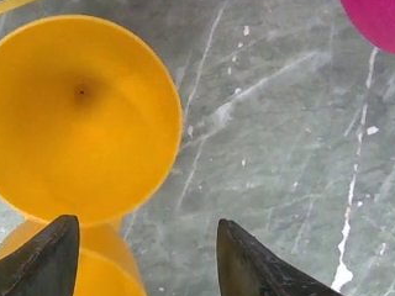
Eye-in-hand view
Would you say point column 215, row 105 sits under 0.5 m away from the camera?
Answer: Yes
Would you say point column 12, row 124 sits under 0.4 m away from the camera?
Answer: Yes
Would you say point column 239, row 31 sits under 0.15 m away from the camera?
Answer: No
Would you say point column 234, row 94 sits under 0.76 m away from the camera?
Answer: Yes
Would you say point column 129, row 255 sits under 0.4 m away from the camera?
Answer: Yes
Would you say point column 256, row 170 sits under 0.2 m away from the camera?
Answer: No
